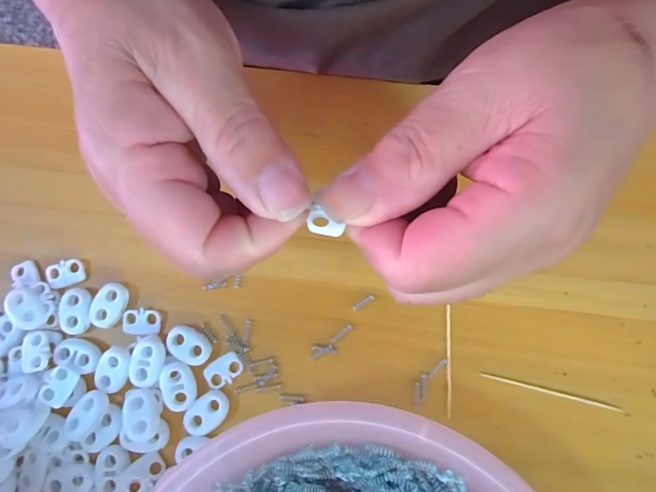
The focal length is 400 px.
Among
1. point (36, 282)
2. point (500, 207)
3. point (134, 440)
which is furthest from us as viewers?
point (36, 282)

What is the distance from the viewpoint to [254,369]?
191 millimetres

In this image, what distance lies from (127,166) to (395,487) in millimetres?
156

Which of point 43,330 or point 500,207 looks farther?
point 43,330

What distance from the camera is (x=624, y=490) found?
181 mm

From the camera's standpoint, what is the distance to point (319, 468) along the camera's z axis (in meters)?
0.171

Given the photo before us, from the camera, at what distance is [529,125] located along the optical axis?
0.351 ft

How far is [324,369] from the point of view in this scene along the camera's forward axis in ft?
0.630

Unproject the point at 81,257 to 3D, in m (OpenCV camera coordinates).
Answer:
(-0.126, 0.006, 0.202)

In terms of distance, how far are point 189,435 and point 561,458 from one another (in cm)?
16.9

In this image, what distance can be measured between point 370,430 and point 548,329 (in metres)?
0.100

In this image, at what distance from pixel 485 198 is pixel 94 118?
0.108m

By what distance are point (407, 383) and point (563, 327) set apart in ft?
0.261

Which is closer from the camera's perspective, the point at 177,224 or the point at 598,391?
the point at 177,224

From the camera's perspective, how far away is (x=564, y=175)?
10.2 cm

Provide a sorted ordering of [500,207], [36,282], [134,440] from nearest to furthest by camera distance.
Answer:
[500,207], [134,440], [36,282]

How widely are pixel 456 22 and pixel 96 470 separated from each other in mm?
265

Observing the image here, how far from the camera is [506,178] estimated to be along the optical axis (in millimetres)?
105

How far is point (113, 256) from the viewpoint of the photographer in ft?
0.672

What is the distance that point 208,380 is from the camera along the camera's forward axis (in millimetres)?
190

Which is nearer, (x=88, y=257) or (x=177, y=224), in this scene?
(x=177, y=224)

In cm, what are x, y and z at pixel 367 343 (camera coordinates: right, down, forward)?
(1.9, 4.7, 19.4)

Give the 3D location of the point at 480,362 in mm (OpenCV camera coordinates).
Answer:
(71, 55, 192)
